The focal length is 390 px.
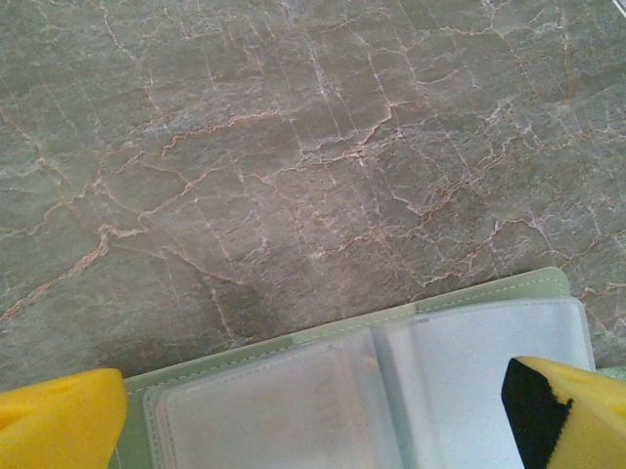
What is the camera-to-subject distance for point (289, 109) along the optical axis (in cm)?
13.4

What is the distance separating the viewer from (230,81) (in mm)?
132

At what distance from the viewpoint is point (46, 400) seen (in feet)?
0.243

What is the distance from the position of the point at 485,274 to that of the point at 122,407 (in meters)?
0.123

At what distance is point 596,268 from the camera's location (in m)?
0.148

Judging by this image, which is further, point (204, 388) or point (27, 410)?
point (204, 388)

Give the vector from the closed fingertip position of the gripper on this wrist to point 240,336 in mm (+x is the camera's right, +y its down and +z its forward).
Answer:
(-23, -2, 29)

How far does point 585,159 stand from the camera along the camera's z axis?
15.3 cm

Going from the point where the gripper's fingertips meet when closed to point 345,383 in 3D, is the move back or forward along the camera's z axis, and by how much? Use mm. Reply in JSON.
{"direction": "forward", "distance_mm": 24}

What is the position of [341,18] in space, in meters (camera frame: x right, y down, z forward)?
(0.012, -0.081, 0.142)

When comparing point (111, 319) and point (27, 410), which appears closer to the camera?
point (27, 410)

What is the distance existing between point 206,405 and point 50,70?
0.117m

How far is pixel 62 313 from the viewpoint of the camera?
115 millimetres

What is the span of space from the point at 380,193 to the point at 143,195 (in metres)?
0.080

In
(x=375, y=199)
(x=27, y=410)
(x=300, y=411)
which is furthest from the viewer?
(x=375, y=199)

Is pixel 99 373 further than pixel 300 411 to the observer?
No

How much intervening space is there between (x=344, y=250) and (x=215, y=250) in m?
0.043

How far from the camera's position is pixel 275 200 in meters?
0.130

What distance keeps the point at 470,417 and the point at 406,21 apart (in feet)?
0.475

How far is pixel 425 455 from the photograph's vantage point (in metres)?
0.122

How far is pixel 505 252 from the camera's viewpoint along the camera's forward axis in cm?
14.2

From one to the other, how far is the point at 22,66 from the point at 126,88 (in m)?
0.031

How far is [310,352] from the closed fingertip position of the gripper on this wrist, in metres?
0.025

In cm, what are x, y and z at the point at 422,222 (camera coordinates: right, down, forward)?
(4.1, -0.5, 13.8)

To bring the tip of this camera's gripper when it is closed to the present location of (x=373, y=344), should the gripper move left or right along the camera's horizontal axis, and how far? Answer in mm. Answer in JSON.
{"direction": "right", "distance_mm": 20}

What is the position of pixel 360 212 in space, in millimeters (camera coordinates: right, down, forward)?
(18, -8, 134)

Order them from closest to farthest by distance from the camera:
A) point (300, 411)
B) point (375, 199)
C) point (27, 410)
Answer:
point (27, 410) < point (300, 411) < point (375, 199)
